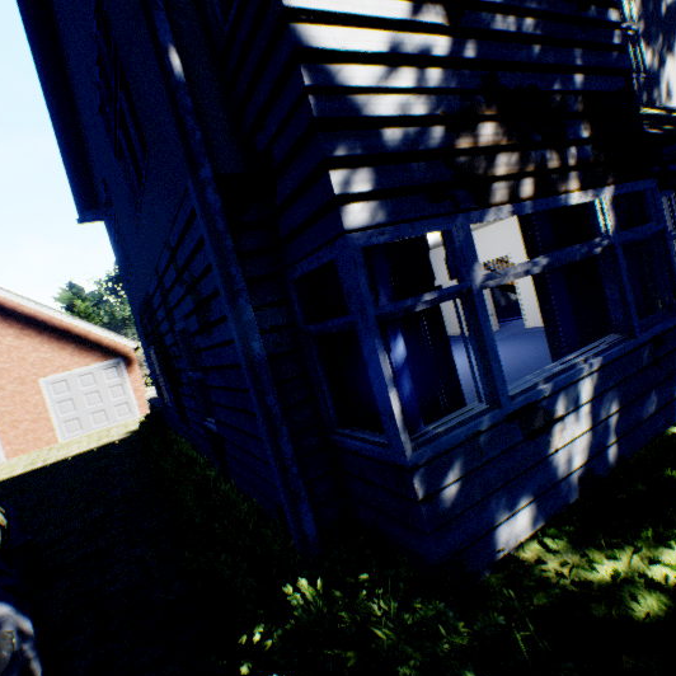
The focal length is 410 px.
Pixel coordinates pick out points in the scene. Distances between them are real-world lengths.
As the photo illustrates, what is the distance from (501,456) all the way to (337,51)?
3.12 meters

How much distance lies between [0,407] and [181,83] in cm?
1957

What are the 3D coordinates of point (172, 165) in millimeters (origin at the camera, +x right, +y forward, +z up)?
(-1546, 3732, 1595)

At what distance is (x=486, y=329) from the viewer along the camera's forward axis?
126 inches

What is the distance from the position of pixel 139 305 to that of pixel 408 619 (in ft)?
30.5

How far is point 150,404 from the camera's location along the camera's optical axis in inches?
629

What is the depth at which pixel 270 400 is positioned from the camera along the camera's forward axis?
337cm

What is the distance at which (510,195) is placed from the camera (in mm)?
3484

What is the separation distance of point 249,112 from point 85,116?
7.54 m

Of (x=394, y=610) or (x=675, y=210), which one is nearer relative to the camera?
(x=394, y=610)

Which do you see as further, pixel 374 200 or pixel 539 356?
pixel 539 356

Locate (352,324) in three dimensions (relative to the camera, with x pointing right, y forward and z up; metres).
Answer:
(0.10, 2.96, 0.09)

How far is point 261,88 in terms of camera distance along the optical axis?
10.1 ft

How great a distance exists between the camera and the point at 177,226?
4.21m

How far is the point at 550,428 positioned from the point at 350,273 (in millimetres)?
2224

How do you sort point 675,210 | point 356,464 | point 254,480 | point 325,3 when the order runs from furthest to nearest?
point 675,210
point 254,480
point 356,464
point 325,3

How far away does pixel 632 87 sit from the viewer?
461cm

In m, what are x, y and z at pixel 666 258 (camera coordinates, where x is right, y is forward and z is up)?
(3.65, 4.75, 0.88)

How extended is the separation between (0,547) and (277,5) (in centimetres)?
563

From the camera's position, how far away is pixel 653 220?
15.7 feet

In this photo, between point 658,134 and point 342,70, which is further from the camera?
point 658,134

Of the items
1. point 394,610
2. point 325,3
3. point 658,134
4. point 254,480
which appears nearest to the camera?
point 394,610

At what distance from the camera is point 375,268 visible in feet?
9.47
